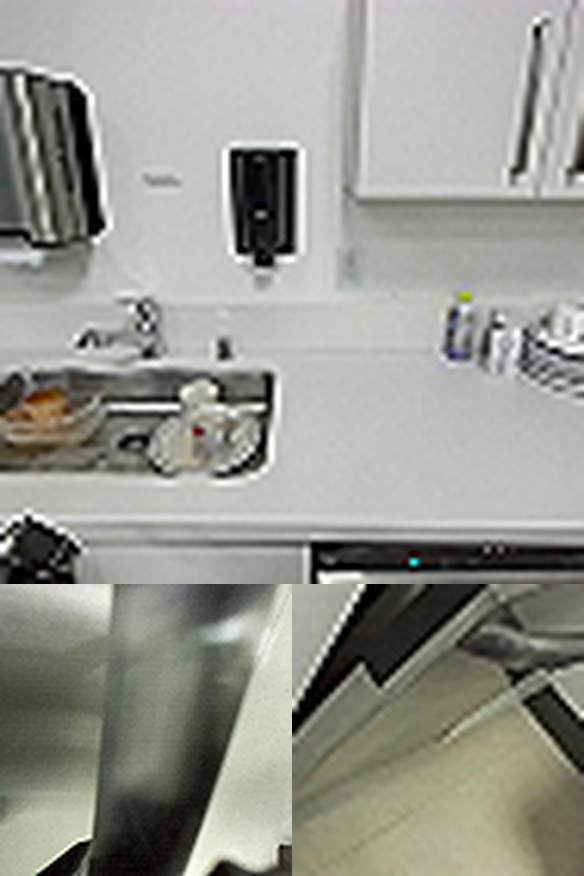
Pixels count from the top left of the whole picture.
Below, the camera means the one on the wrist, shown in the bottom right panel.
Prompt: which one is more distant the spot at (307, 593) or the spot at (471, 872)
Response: The spot at (471, 872) is deeper.

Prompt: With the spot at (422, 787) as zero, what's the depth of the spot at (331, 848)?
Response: Just about -0.23 meters.

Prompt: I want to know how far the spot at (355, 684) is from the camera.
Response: The spot at (355, 684) sits about 0.49 meters away.

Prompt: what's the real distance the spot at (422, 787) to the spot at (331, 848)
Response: Around 0.31 meters.

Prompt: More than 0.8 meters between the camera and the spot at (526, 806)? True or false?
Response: true

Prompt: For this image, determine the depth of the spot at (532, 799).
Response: I'd estimate 1.55 meters.

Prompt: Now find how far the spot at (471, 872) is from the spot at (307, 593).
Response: Estimated: 1.05 meters.

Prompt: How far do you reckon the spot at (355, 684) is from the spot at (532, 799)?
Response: About 1.14 meters.

